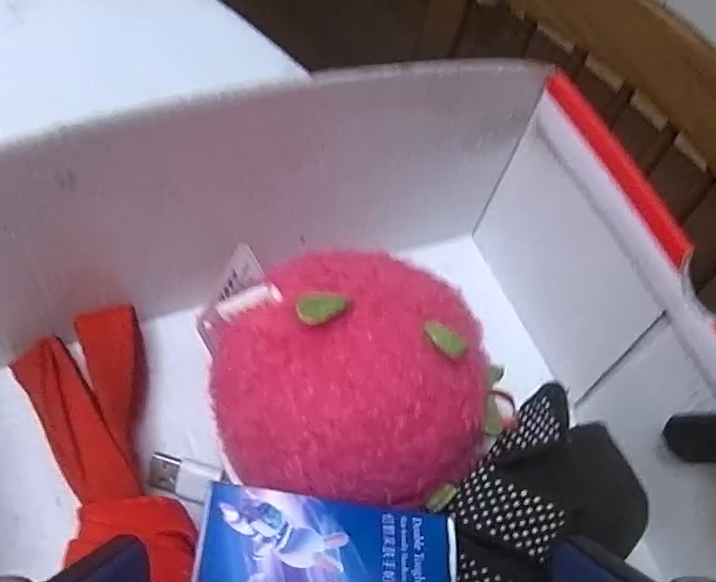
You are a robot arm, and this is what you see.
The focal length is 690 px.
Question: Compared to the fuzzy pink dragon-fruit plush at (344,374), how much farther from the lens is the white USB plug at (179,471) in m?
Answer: 0.043

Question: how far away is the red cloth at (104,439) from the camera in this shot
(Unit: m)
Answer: 0.218

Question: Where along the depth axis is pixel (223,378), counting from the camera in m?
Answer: 0.215

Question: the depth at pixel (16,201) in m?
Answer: 0.195

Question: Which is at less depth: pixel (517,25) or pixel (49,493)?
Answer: pixel (49,493)

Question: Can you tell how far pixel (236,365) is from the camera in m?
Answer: 0.210

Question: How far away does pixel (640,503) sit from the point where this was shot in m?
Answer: 0.218

